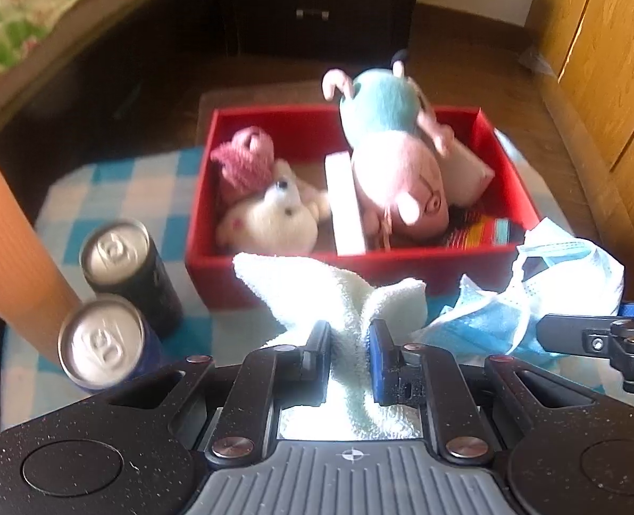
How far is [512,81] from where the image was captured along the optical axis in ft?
3.487

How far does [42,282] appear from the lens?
8.25 inches

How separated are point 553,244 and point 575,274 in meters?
0.020

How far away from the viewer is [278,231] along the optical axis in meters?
0.309

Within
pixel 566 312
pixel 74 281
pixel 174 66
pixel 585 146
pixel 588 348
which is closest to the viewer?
pixel 588 348

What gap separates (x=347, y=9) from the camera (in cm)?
89.2

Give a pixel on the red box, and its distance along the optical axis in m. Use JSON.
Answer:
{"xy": [451, 266], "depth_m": 0.288}

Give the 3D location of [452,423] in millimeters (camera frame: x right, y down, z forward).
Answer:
(24, 31, 65)

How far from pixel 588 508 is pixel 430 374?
1.89 inches

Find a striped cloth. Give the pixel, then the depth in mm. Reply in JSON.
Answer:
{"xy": [481, 233], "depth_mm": 312}

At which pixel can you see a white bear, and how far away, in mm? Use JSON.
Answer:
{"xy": [274, 214], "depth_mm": 314}

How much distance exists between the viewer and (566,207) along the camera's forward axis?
75.1cm

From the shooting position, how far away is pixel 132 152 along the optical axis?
0.816 metres

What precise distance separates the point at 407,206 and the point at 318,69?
881 millimetres

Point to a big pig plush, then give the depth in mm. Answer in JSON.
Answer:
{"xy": [396, 161], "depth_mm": 295}

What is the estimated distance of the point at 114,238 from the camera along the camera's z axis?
9.69 inches

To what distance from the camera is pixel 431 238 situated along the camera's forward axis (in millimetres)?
337

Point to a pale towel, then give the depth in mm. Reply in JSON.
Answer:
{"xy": [332, 294], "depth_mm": 155}

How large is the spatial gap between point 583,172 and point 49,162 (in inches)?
42.33

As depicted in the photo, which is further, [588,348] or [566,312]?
[566,312]

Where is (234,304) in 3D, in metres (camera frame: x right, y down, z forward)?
(-0.066, 0.038, 0.313)

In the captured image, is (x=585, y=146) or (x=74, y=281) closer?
(x=74, y=281)
